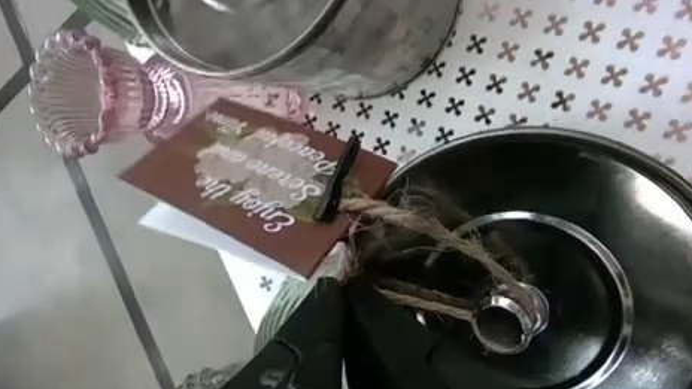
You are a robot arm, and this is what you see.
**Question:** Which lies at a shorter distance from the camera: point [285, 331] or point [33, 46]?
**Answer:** Point [285, 331].

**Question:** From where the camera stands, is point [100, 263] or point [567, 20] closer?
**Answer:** Point [567, 20].

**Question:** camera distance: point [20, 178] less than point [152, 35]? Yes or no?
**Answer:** No.

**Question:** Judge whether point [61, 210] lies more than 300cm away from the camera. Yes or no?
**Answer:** No.

